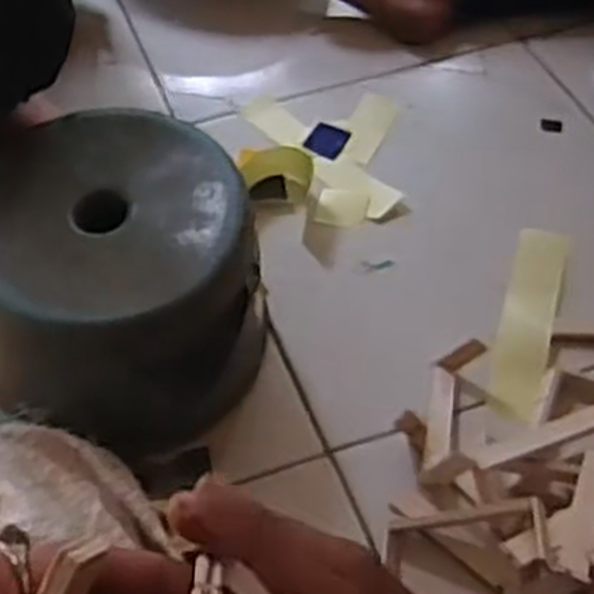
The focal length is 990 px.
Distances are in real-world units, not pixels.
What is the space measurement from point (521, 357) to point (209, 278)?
291 millimetres

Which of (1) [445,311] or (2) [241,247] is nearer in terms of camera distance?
(2) [241,247]

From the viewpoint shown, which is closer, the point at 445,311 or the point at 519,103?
the point at 445,311

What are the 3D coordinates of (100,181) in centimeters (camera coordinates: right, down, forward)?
(-15.5, -9.1, 76.3)

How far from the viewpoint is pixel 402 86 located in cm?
105.2

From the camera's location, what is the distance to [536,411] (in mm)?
828

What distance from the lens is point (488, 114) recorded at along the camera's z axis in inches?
40.98

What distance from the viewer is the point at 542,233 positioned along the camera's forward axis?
931 millimetres

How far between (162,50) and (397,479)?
55.2 centimetres

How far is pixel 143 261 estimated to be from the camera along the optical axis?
71.8 cm

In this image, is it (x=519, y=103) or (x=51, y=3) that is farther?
(x=519, y=103)

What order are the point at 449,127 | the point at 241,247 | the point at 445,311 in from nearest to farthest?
the point at 241,247 → the point at 445,311 → the point at 449,127

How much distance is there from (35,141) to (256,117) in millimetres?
298

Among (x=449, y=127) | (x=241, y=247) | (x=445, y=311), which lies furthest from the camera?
(x=449, y=127)

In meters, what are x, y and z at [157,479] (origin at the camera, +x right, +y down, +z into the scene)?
(-0.114, 0.146, 0.809)

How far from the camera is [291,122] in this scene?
1.019 meters

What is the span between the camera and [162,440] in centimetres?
80.1

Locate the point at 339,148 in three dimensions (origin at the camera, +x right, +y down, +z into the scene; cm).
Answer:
(4.2, -15.0, 99.8)

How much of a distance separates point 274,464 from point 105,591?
515 millimetres

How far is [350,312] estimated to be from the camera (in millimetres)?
896

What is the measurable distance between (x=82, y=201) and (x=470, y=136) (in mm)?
447

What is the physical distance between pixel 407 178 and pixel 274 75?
0.659 feet

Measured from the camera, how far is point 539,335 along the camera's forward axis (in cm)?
86.9
